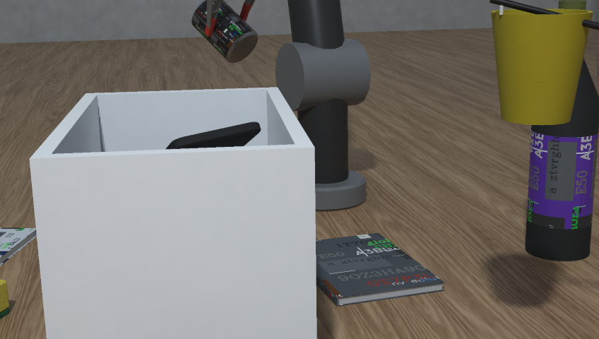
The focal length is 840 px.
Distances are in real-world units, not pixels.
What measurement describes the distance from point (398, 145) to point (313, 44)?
0.488m

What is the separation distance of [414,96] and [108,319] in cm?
166.4

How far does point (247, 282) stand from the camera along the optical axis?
625 mm

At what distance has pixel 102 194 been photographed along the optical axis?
0.597 metres

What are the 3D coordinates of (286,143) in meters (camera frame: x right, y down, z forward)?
(-0.011, -0.022, 0.684)

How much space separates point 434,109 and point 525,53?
4.621 feet

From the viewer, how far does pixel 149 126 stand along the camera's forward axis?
2.878 feet

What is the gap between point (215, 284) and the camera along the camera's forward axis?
24.52 inches

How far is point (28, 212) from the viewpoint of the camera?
122.7cm

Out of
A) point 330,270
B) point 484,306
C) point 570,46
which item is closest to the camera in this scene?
point 570,46

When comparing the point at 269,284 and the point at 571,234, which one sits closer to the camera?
the point at 269,284

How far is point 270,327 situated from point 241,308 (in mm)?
27

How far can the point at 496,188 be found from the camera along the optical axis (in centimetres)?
131.5

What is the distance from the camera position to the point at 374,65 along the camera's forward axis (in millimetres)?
2846

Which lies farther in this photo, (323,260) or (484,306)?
(323,260)

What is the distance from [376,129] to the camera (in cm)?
177.9

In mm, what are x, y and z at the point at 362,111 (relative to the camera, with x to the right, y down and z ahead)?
(149, -136, 1986)
